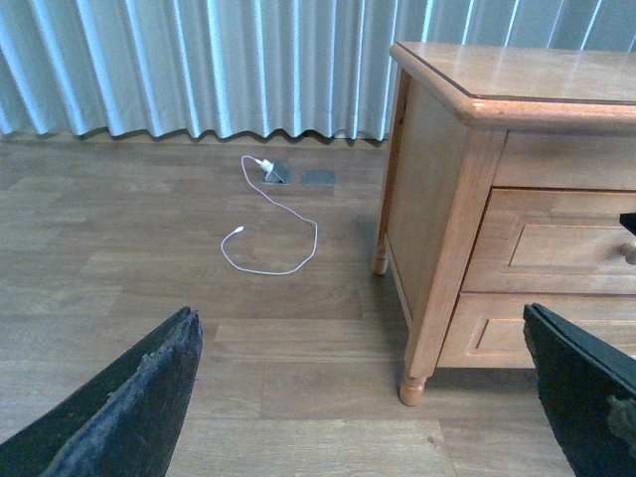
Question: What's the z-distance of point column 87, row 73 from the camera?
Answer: roughly 1.65 meters

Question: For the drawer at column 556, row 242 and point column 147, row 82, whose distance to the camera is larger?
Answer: point column 147, row 82

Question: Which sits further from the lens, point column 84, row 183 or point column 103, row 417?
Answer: point column 84, row 183

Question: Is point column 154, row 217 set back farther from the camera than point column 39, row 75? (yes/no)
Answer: no

